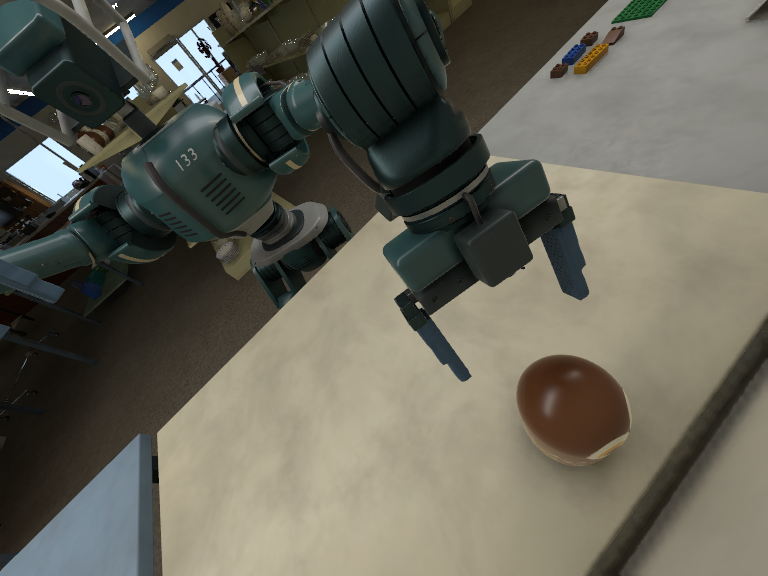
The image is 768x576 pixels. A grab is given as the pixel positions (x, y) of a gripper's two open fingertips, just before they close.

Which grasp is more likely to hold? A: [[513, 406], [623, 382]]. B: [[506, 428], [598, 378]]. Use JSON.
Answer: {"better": "A", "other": "finger_hits_object"}

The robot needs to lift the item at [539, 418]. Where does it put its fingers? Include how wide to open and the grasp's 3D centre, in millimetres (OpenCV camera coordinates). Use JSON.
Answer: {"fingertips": [[512, 401], [636, 407]], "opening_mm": 90, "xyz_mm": [161, 101, 241]}

